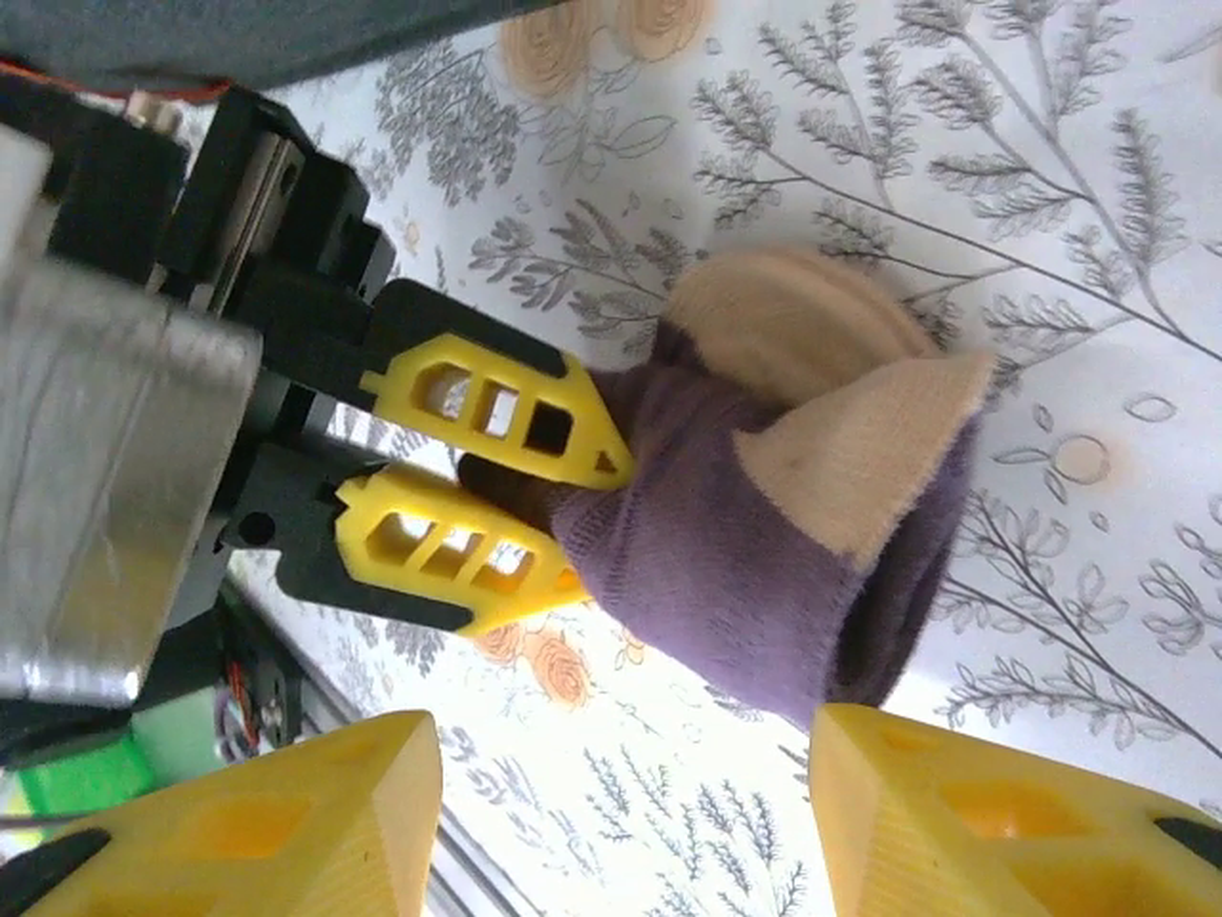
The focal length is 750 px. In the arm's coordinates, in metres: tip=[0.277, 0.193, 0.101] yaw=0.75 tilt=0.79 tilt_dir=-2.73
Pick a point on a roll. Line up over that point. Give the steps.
Roll: pixel (764, 554)
Where the gripper would land: (788, 640)
Error right in the picture ≈ -0.006 m
Error up in the picture ≈ 0.013 m
Picture right, in the arm's axes = (cos(yaw), sin(yaw)) = (cos(0.75), sin(0.75)) = (0.732, 0.682)
Picture up, in the arm's axes = (-sin(yaw), cos(yaw)) = (-0.682, 0.732)
Move = error right × picture right + error up × picture up = -0.006 × (0.732, 0.682) + 0.013 × (-0.682, 0.732) = (-0.013, 0.005) m
New position = tip + move = (0.277, 0.193) + (-0.013, 0.005) = (0.264, 0.198) m
Distance to move = √((-0.013)² + 0.005²) = 0.014 m
Lined up to begin with (within 0.02 m)? 0.014 < 0.02, so yes
